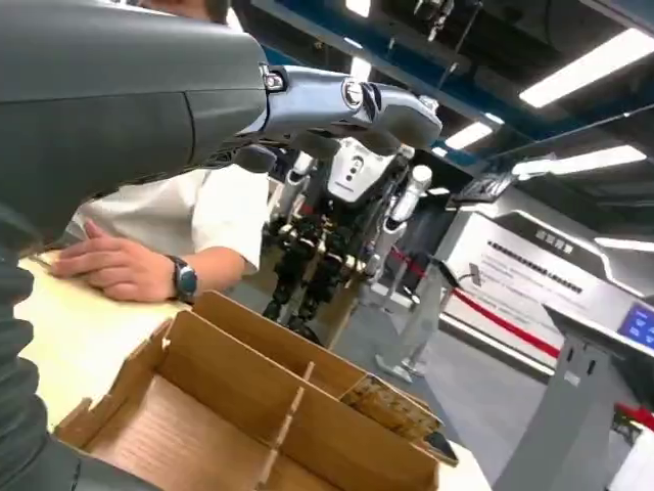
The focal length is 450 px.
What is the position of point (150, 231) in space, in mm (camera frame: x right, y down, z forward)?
(-369, -29, 924)

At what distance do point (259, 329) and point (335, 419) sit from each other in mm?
80

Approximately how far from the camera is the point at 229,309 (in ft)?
1.018

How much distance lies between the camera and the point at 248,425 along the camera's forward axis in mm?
291

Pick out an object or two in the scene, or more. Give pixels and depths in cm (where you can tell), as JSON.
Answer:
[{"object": "patterned card", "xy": [390, 406]}, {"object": "box", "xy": [227, 409], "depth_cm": 29.3}]

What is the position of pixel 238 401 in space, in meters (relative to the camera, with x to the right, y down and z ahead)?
(-0.058, 0.103, 0.291)

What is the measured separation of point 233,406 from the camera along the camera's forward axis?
292 mm

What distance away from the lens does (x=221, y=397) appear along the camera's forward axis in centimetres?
29.3

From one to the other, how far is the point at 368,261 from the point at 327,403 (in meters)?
1.854

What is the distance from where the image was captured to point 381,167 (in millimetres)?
1965

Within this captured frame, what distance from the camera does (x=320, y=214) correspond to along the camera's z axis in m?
2.178

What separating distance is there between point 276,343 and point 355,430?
7.8cm

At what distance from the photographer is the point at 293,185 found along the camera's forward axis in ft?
7.288

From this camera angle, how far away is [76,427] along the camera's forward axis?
0.687 feet
